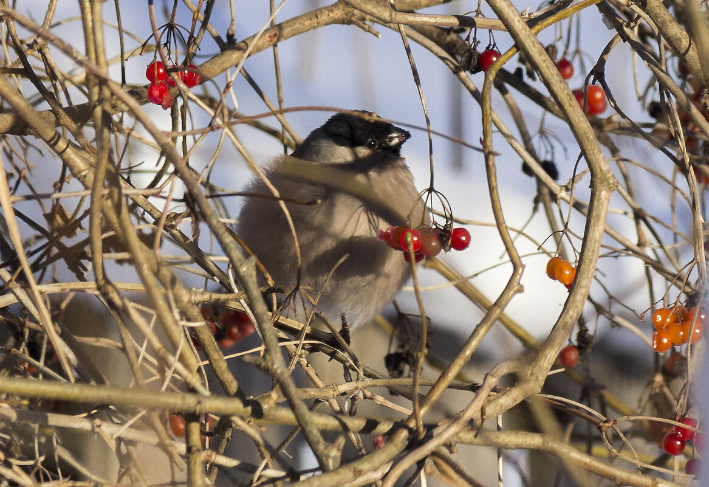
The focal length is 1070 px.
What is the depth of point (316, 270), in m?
0.451
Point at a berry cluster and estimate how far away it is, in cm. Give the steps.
Position in the image: (424, 240)
Endpoints: (379, 239), (469, 241)
Span in the image = √((469 − 379)² + (241 − 239)²) = 90 px
True span ≈ 3.1 cm
Depth = focal length × true span / span in the image = 1070 × 3.1 / 90 = 36.9 cm
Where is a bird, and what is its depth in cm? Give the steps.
Position in the image: (335, 217)
Endpoints: (318, 313), (356, 110)
Span in the image = √((356 − 318)² + (313 − 110)²) = 207 px
True span ≈ 8.8 cm
Depth = focal length × true span / span in the image = 1070 × 8.8 / 207 = 45.5 cm
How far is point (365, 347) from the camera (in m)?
0.560
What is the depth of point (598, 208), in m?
0.318
